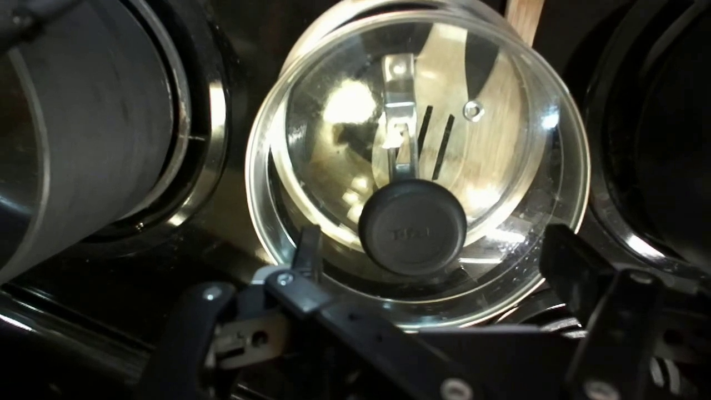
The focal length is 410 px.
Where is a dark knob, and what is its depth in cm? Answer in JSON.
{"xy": [413, 217], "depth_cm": 19.4}
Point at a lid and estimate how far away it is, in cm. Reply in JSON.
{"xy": [359, 143], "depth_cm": 27.2}
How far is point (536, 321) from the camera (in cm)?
31.0
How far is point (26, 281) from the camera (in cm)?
32.7
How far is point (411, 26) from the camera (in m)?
0.245
